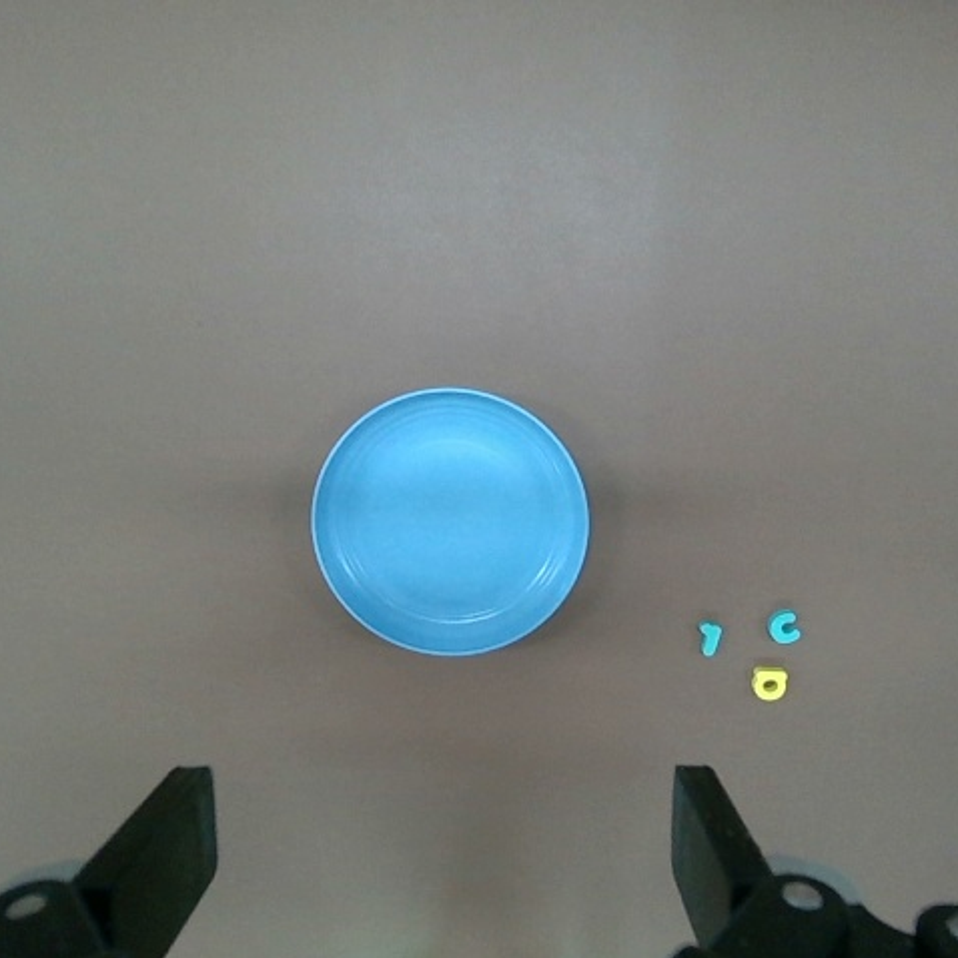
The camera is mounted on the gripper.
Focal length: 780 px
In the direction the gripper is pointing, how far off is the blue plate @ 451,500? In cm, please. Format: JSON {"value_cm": 41.2}
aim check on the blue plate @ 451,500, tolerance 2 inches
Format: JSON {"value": true}
